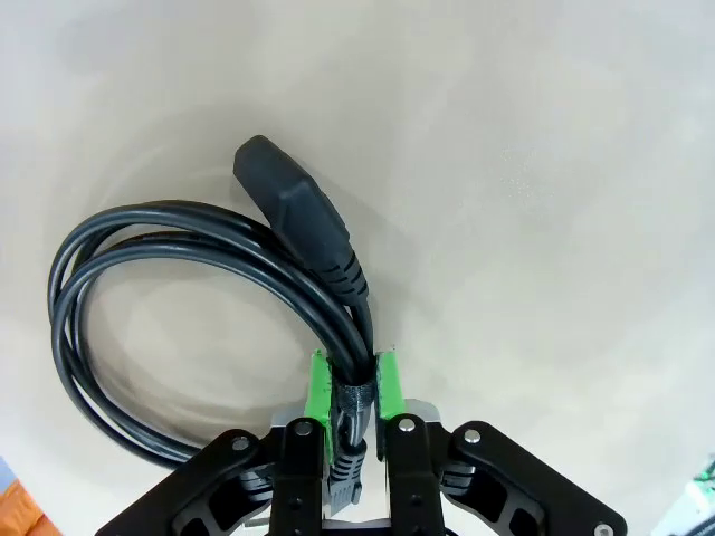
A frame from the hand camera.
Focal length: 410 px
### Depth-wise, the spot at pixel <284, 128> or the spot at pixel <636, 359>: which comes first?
the spot at pixel <284, 128>

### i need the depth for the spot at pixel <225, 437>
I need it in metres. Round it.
around 0.10 m

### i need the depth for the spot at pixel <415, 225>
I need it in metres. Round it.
around 0.14 m

